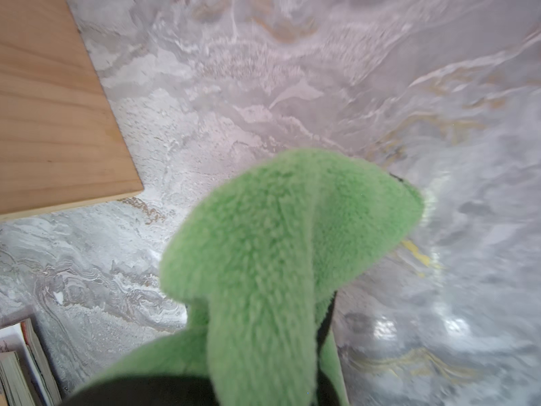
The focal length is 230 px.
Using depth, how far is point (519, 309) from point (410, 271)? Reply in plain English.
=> The vector from point (519, 309) to point (410, 271) has a length of 0.057 m.
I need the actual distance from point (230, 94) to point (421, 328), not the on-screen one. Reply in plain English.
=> The vector from point (230, 94) to point (421, 328) has a length of 0.209 m.
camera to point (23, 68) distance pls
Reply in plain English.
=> Point (23, 68) appears at a camera distance of 0.152 m.
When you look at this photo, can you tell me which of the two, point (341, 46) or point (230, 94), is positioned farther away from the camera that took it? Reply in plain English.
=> Comparing point (230, 94) and point (341, 46), the more distant object is point (230, 94).
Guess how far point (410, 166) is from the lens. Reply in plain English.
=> The picture puts point (410, 166) at a depth of 0.150 m.
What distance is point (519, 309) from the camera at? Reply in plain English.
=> From the viewpoint of this photo, point (519, 309) is 0.144 m away.
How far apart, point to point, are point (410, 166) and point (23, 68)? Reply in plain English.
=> The 3D distance between point (410, 166) and point (23, 68) comes to 0.278 m.
